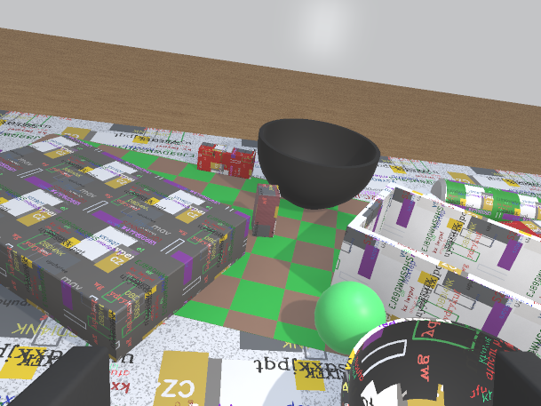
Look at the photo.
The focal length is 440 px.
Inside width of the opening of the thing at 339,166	14.1 cm
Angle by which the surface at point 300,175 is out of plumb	6°
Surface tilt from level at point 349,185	80°
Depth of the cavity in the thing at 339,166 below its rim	7.9 cm
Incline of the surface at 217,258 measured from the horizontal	90°
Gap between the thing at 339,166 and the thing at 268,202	1.8 cm
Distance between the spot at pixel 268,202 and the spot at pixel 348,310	16.7 cm
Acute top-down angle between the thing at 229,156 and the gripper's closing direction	4°
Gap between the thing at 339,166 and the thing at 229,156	1.6 cm
